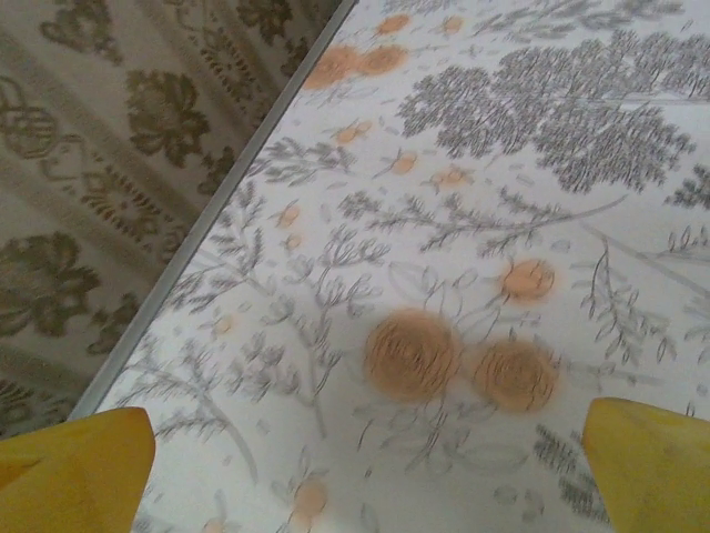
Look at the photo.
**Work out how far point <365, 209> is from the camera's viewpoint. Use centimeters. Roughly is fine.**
about 22 cm

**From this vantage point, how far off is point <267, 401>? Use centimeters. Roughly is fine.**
about 19 cm

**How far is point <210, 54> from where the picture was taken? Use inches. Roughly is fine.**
about 13 in

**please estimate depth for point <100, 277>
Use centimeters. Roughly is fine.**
about 29 cm

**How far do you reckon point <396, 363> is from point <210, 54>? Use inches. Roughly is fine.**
about 11 in

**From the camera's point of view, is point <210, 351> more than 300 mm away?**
no

